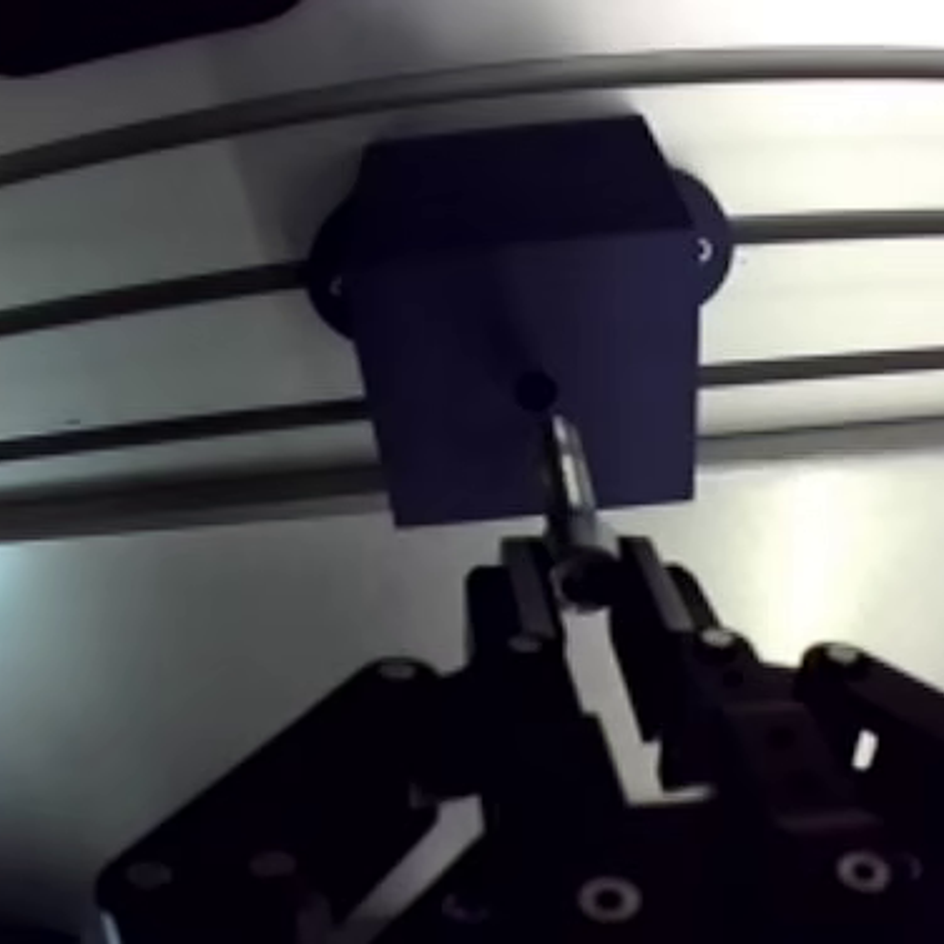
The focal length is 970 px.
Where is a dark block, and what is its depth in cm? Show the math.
Location: (478, 249)
Endpoints: (348, 338), (703, 302)
Span in the image = sqrt((703 - 348)**2 + (338 - 302)**2) = 357 px
Real span ~ 7.6 cm
Distance = focal length * real span / span in the image = 970 * 7.6 / 357 = 20.6 cm
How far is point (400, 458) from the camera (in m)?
0.225
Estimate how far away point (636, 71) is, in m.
0.231
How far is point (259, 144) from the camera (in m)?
0.246
